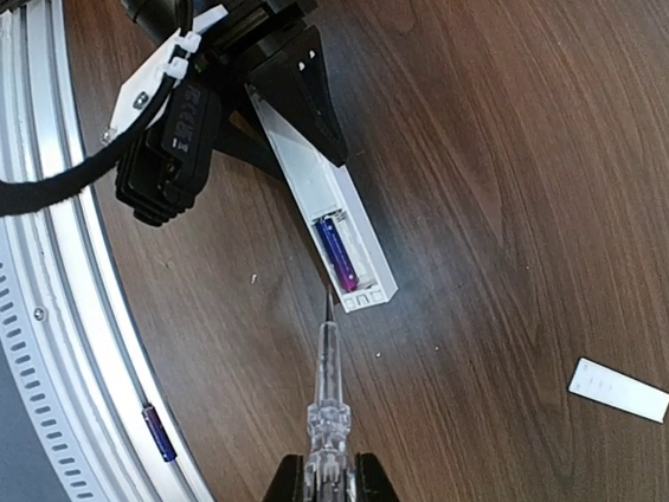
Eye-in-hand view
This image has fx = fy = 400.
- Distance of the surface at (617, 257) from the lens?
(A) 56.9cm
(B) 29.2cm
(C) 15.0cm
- B
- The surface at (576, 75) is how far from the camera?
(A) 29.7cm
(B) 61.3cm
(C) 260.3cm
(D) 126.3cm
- A
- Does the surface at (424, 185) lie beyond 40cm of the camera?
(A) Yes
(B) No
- B
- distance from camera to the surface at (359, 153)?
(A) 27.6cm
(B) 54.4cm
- A
